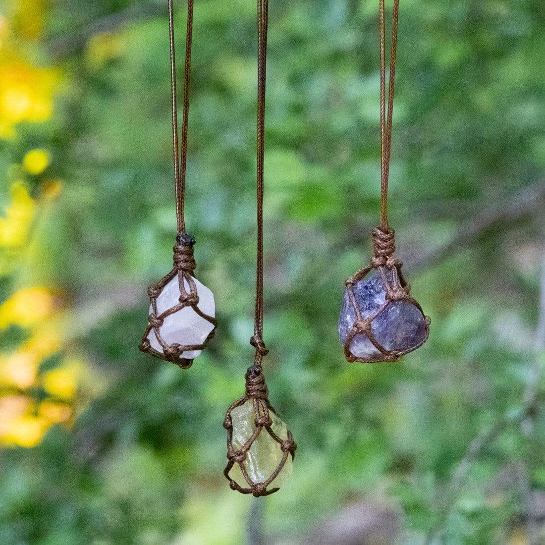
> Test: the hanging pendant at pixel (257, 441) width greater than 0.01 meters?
Yes.
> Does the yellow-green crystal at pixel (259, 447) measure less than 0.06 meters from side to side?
Yes.
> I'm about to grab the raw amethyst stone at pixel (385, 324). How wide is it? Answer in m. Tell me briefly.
Around 0.030 meters, I'd say.
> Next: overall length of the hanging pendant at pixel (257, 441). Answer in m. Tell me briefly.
Around 0.044 meters long.
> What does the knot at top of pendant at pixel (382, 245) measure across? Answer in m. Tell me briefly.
roughly 0.007 meters
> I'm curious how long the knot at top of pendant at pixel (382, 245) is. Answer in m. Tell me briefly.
0.012 meters, roughly.
